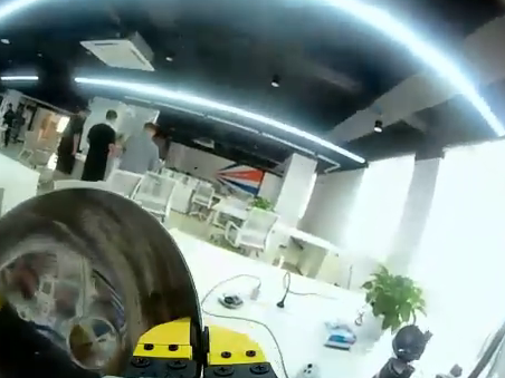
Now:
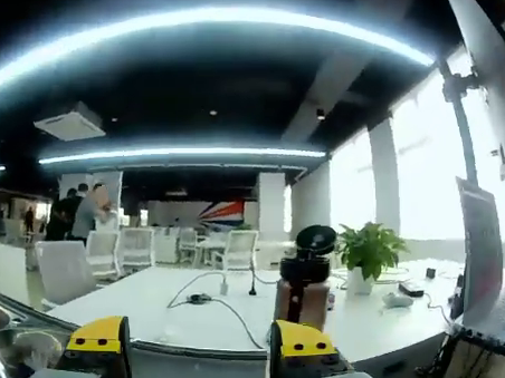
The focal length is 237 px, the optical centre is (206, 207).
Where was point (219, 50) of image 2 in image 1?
[304, 26]
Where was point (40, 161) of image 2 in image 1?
[76, 78]
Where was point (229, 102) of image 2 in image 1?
[293, 79]
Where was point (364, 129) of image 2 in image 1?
[412, 156]
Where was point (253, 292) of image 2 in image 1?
[281, 305]
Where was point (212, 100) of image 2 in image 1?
[277, 72]
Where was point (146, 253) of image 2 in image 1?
[163, 202]
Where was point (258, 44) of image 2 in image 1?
[347, 36]
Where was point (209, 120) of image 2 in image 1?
[265, 89]
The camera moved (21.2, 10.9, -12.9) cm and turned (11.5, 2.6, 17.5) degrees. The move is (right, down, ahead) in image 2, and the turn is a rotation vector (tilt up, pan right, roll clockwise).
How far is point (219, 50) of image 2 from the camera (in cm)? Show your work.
In image 1: (304, 26)
Lens distortion: too large to triangulate
Depth ~ 215.8 cm
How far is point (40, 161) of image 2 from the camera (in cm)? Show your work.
In image 1: (76, 78)
Lens distortion: too large to triangulate
Depth ~ 442.7 cm
